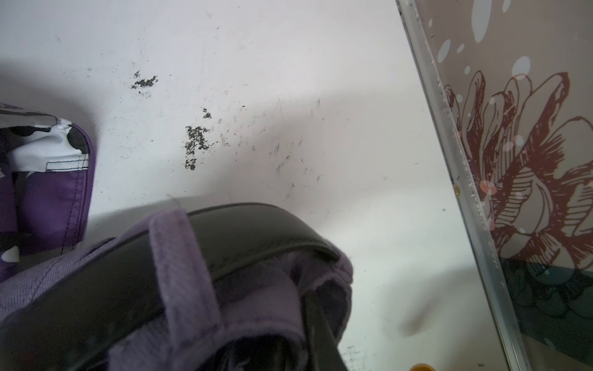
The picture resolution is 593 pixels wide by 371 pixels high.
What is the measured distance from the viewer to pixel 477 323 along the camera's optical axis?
0.213m

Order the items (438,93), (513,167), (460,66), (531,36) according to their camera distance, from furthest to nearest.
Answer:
(438,93) > (460,66) > (513,167) > (531,36)

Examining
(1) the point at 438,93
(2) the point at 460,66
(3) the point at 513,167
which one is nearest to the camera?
(3) the point at 513,167

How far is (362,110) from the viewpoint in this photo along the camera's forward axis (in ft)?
0.829

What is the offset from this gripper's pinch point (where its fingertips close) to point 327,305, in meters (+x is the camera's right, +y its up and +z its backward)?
(0.016, -0.008, -0.012)

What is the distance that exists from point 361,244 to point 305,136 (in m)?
0.126

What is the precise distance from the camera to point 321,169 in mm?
234

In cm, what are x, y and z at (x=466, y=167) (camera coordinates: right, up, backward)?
(24.7, 2.1, -29.9)

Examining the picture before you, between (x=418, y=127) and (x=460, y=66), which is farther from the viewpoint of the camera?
(x=460, y=66)

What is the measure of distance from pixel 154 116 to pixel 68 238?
0.136 metres

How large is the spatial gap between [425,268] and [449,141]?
0.178 meters

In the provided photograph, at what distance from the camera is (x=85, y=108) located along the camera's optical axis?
22.8 centimetres

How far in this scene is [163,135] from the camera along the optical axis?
228 mm

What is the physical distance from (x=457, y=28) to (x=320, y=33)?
19.0 cm

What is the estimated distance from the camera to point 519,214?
240 millimetres

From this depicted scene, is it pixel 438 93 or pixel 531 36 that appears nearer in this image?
pixel 531 36

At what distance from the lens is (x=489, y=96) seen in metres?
0.251

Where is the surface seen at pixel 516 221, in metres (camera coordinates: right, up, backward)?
(0.261, -0.042, -0.244)

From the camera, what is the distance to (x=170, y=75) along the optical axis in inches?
9.57

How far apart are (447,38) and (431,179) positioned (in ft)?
0.692

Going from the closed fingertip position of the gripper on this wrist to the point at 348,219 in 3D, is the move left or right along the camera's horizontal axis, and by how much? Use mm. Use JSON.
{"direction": "right", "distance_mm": 57}

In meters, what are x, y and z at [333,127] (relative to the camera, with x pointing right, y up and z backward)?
(0.046, 0.061, -0.245)

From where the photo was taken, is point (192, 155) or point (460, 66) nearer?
point (192, 155)

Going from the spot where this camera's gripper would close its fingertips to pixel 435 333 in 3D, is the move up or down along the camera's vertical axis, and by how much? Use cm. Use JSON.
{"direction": "down", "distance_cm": 9.0}

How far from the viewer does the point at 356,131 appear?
0.247 meters

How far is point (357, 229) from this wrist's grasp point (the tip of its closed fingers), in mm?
145

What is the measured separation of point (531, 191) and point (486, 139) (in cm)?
7.4
